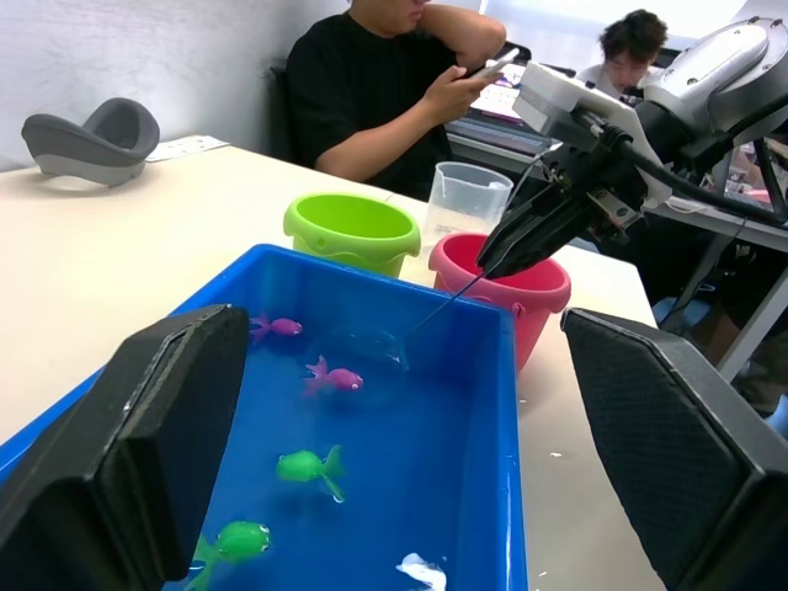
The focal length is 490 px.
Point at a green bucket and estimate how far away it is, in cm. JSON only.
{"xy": [346, 243], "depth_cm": 38.0}
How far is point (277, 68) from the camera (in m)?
1.086
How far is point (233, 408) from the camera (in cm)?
9.0
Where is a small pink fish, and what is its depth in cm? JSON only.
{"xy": [340, 378], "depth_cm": 33.2}
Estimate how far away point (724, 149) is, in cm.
27.6
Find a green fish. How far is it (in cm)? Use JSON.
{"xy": [302, 467], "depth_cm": 24.7}
